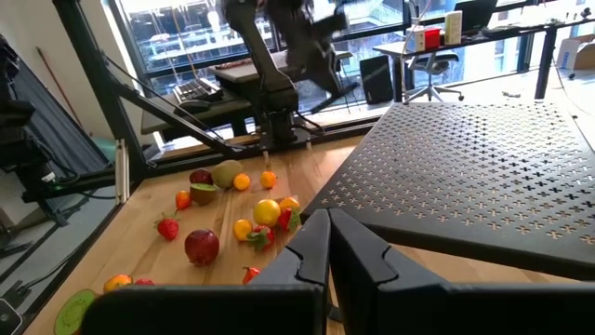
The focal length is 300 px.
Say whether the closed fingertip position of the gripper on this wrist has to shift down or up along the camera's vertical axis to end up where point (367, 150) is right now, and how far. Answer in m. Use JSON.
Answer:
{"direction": "up", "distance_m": 0.040}

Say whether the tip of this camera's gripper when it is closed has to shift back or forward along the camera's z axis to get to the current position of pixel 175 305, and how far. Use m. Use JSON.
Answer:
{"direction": "back", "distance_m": 0.074}

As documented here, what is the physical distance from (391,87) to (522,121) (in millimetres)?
3362

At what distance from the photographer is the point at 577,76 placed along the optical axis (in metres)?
3.535

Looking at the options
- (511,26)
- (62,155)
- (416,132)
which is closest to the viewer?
(416,132)

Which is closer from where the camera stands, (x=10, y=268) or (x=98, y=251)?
(x=98, y=251)

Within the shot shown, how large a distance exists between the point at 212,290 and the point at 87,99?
4022 millimetres

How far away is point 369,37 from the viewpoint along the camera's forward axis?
3.515m

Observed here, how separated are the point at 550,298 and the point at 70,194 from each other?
94.1 cm

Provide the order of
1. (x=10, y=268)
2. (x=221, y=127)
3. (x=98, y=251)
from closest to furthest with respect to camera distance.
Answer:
(x=98, y=251) < (x=221, y=127) < (x=10, y=268)

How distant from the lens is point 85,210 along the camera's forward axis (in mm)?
2641

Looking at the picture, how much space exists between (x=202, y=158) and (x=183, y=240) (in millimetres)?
308

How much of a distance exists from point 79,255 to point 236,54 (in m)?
3.347

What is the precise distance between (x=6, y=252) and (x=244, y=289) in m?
3.173

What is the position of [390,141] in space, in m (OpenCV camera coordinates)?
(0.100, -0.032, 0.351)

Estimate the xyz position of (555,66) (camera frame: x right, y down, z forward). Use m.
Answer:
(3.066, -1.254, 3.660)

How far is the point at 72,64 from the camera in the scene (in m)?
3.068

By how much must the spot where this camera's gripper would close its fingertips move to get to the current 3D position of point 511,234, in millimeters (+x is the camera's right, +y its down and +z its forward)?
(122, 23, 83)

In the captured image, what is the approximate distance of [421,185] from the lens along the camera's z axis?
259 millimetres

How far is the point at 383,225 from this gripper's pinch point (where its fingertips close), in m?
0.122

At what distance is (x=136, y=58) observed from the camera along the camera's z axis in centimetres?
335.4

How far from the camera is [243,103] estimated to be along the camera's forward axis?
1.008 meters

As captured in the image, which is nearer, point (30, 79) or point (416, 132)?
point (416, 132)

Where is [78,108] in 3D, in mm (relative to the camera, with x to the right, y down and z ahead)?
(-2467, -661, 3258)

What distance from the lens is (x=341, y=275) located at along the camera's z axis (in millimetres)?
84

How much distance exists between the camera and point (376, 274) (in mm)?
62

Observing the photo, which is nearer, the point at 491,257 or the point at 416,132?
the point at 491,257
